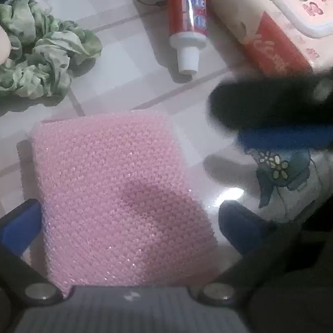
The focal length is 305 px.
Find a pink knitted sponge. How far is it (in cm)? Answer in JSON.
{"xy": [120, 180], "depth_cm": 13.7}
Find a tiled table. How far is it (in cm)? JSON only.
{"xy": [140, 59], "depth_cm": 22.3}
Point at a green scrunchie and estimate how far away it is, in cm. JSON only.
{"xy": [43, 59], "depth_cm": 18.9}
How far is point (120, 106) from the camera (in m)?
0.204
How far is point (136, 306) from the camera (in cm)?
5.5
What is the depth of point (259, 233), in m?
0.094
